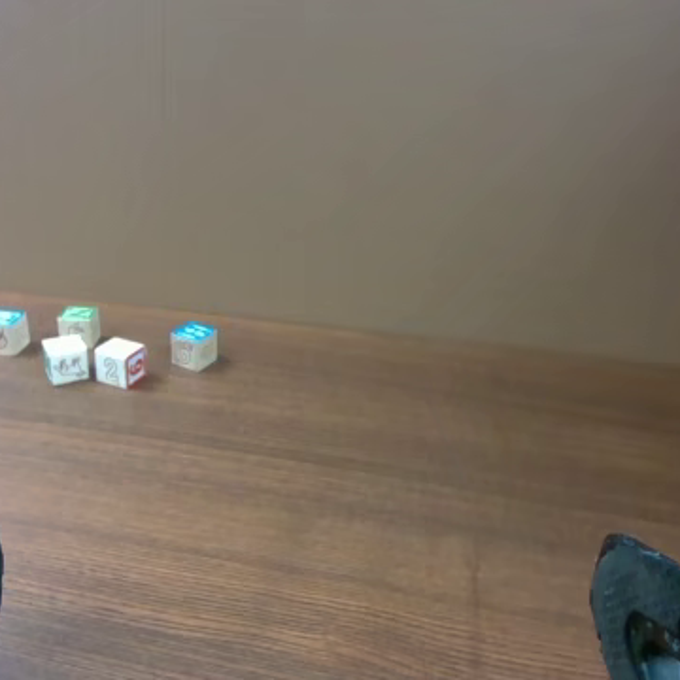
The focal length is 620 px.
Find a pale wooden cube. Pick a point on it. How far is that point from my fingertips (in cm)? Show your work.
Where the fingertips would meet: at (297, 563), depth: about 9.5 cm
Pale wooden cube: at (121, 356), depth: about 49.6 cm
Forward = object depth - fingertip depth = 49.6 - 9.5 = 40.1 cm
Right of the fingertips: about -14.3 cm
Down from the fingertips: about -2.1 cm
Total distance = sqrt(forward^2 + right^2 + down^2) = sqrt(40.1^2 + (-14.3)^2 + (-2.1)^2) = 42.6 cm
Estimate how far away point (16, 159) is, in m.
0.616
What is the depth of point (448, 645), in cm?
30.0
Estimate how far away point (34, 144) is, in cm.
60.8
